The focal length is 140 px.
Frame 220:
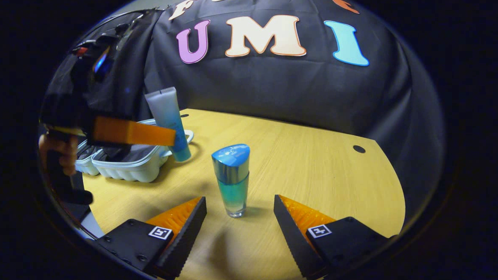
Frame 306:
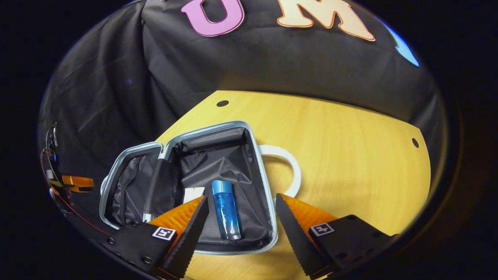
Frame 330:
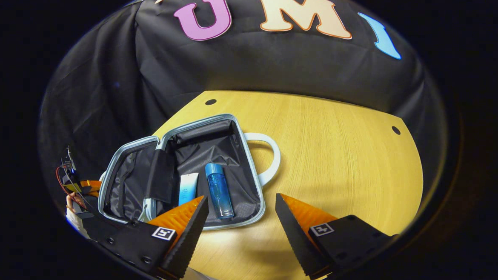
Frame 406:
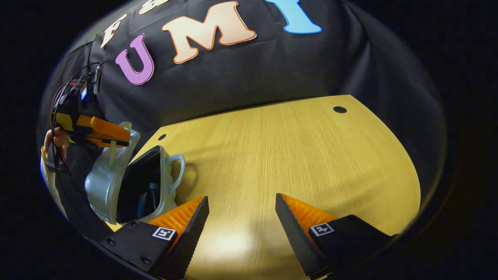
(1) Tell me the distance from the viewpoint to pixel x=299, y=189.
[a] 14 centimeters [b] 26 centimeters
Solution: b
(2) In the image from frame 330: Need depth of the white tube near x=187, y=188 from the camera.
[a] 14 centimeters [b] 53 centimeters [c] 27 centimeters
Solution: c
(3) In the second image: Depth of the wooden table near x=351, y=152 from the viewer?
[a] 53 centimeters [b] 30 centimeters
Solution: b
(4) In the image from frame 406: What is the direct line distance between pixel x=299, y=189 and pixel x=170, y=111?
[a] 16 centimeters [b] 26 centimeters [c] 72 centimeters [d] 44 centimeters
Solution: c
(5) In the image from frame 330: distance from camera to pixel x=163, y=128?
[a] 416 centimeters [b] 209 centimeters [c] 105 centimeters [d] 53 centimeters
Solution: d
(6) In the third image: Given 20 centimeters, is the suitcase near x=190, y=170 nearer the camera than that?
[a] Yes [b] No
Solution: b
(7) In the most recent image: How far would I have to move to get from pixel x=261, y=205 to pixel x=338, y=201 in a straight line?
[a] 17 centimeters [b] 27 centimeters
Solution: a
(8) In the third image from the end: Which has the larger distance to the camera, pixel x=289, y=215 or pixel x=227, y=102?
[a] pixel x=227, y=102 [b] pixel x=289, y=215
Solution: a
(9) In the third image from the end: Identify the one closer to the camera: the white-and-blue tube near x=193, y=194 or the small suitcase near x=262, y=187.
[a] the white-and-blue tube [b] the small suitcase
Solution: b
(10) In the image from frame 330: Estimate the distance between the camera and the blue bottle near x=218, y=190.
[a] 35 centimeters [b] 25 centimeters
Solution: b
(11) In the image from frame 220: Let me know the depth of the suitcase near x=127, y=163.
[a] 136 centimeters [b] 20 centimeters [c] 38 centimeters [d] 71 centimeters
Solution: b
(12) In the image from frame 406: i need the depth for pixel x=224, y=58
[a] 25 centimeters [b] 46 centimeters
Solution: b
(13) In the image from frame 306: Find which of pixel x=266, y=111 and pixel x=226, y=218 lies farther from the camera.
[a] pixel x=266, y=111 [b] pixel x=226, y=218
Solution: a
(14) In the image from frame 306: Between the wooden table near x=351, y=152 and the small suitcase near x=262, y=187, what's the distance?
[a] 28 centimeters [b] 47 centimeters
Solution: a
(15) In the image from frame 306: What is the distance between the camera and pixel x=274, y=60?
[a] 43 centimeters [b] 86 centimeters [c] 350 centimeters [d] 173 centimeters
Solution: a
